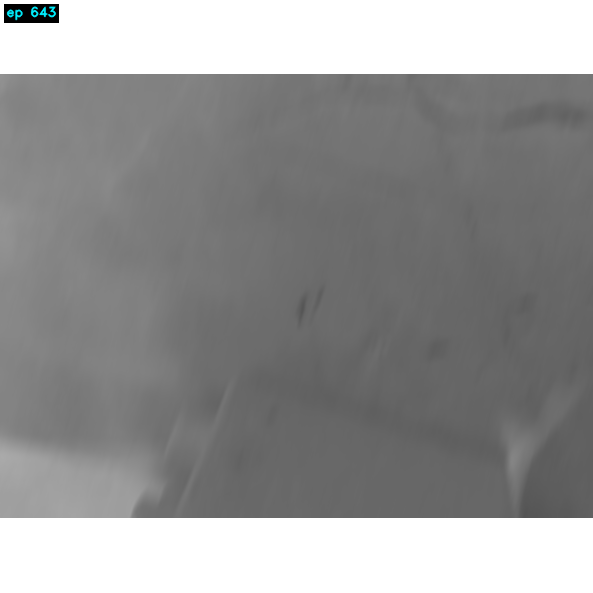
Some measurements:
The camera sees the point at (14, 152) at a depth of 8.2 cm.
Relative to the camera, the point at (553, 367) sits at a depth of 8.4 cm.
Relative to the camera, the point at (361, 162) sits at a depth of 7.5 cm.
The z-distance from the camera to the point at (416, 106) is 7.1 cm.
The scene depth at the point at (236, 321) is 8.8 cm.
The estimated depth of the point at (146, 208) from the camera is 8.2 cm.
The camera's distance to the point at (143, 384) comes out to 9.6 cm.
